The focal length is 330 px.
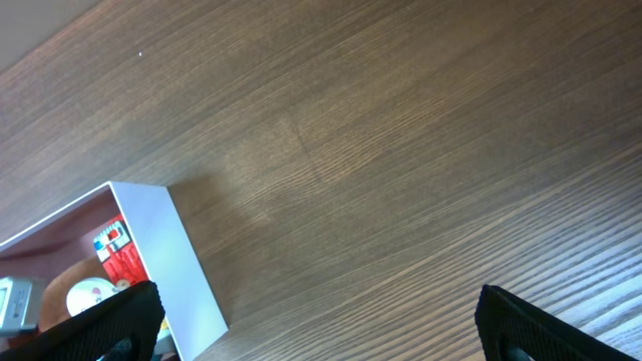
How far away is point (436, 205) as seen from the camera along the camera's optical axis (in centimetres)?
35.1

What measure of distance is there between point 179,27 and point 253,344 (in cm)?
40.8

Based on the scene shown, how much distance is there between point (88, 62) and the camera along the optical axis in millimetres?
444

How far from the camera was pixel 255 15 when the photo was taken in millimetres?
409

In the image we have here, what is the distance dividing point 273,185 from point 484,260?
0.798 feet

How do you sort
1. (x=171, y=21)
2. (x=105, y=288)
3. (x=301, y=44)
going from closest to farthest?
(x=105, y=288) < (x=301, y=44) < (x=171, y=21)

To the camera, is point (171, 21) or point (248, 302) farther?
point (171, 21)

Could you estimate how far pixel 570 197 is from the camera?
1.083 feet

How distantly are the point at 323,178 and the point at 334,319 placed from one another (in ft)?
0.51

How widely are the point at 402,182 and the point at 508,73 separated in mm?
164

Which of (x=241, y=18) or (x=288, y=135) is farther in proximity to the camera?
(x=241, y=18)

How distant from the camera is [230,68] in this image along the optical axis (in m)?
0.41

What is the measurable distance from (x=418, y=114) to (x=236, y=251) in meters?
0.26

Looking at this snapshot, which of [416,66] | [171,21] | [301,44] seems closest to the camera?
[416,66]

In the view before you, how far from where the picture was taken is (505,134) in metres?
0.35

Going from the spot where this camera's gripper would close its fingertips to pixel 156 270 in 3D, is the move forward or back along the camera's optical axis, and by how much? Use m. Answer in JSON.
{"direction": "forward", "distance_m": 0.219}

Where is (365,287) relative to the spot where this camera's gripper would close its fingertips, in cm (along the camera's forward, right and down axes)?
(26.0, 5.2, 8.3)

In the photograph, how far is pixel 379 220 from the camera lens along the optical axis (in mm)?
359

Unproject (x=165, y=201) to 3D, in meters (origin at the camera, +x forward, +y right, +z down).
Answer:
(0.387, -0.183, 0.026)

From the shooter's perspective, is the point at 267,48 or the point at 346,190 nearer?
the point at 346,190

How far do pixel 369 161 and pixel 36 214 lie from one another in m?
0.45

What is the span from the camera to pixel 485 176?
346mm

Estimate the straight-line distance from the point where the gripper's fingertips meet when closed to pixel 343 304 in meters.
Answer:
0.28

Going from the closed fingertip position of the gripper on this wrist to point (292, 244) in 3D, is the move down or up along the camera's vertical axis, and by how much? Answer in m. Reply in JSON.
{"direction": "down", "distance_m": 0.039}

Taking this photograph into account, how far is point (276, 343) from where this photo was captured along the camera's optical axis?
36.5cm

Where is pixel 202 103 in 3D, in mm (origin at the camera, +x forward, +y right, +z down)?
(409, -146, -95)

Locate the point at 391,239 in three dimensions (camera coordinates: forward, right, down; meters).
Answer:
(0.355, 0.080, 0.065)
